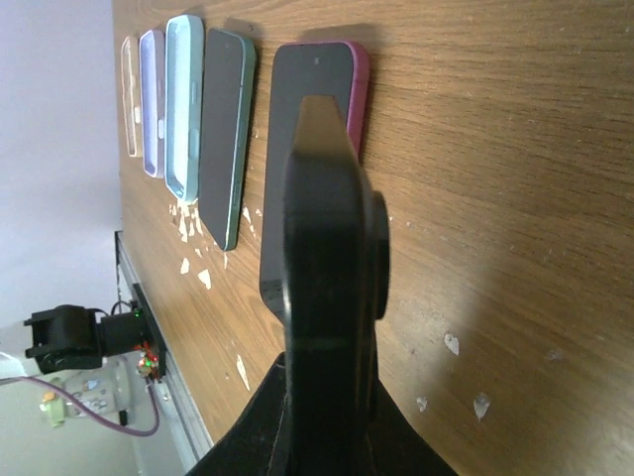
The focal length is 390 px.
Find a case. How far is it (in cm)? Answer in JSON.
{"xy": [153, 40], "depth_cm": 40.7}
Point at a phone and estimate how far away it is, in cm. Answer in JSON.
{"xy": [230, 52], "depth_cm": 23.8}
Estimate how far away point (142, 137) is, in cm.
50.8
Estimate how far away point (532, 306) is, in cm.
11.1
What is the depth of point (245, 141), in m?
0.248
